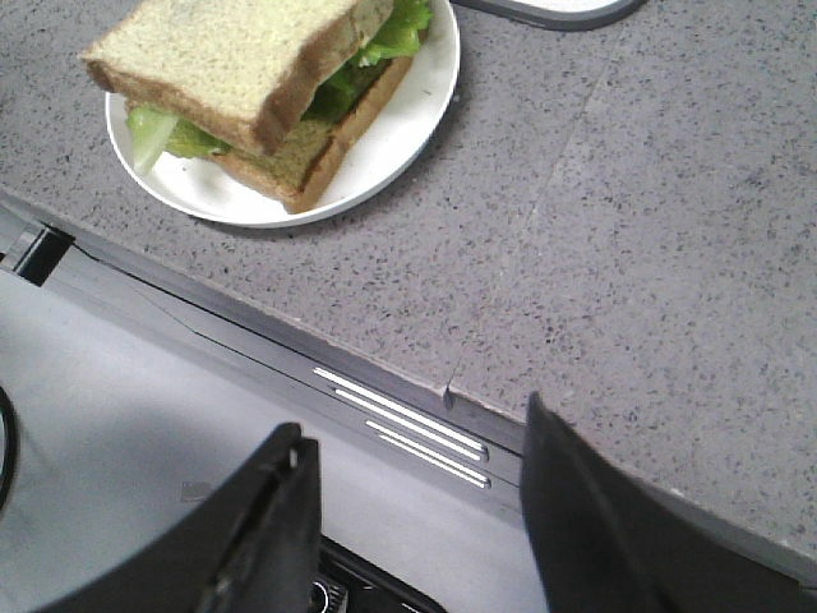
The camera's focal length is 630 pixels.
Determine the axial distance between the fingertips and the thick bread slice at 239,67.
approx. 17.7 centimetres
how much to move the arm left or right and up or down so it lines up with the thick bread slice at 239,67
left: 7.2 centimetres and up: 6.6 centimetres
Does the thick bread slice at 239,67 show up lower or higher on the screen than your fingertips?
higher
